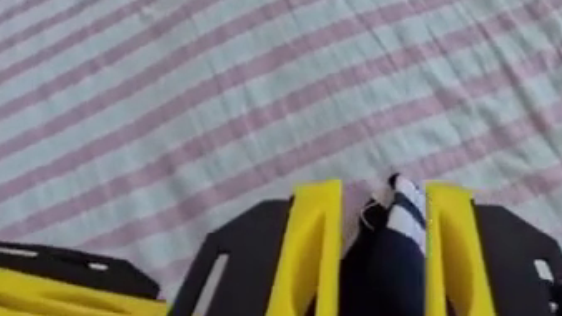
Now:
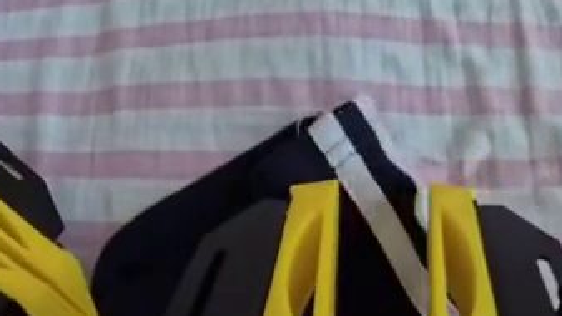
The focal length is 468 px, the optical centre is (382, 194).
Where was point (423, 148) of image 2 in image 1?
[481, 187]
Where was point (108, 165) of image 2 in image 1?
hidden
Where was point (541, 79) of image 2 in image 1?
[540, 100]
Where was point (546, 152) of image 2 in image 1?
out of view
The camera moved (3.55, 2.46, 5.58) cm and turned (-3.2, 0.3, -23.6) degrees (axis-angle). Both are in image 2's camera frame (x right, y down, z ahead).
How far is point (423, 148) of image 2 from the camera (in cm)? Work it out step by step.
Match in image 1: (481, 187)
Lens distortion: small
Without the rotation = (481, 187) rotated by (3.2, -0.3, 23.6) degrees = (478, 201)
Shift in x = 478 - 423 = 55 px
Pixels from centre = 478 - 382 = 96 px
Depth = (focal length × move right - pixels from centre × move ahead) / shift = (468 × 3.55 - 96 × 5.58) / 55 = (1661.4 - 535.68) / 55 = 1125.72 / 55 = 20.5 cm
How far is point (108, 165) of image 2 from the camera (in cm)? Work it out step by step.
Match in image 1: hidden, so can't triangulate
Depth ≈ 19.8 cm
